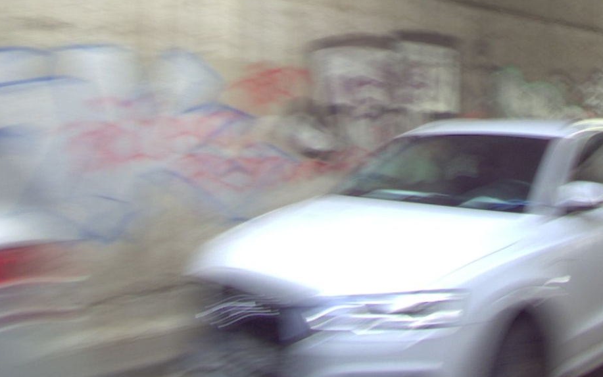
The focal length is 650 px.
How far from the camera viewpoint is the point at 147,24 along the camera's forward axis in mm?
4444

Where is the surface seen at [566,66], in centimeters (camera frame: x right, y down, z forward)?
(328, -144, 782)

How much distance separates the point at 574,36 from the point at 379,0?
345cm

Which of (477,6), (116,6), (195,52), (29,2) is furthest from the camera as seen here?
(477,6)

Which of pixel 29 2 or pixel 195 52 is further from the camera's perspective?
pixel 195 52

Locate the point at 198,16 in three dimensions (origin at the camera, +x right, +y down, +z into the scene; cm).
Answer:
(-74, -119, 468)

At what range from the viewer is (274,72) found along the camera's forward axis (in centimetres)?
513

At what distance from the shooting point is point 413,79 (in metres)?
6.14

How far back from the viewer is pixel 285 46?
16.9 ft

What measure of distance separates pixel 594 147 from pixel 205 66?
106 inches

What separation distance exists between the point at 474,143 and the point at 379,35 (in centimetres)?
220

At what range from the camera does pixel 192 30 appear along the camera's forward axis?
15.2 feet

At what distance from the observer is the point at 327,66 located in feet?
17.9

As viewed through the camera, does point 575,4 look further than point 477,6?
Yes

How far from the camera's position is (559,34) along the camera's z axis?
7677 millimetres

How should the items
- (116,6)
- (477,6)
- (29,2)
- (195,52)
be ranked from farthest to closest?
(477,6), (195,52), (116,6), (29,2)

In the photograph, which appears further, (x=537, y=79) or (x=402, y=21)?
(x=537, y=79)

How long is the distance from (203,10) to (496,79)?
361 centimetres

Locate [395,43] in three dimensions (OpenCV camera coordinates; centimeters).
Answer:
(87, -129, 593)

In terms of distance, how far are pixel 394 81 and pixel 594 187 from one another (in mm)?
2842

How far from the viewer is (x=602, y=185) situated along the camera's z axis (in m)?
3.41

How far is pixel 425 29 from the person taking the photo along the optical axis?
6150 millimetres

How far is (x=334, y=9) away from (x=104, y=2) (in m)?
2.00
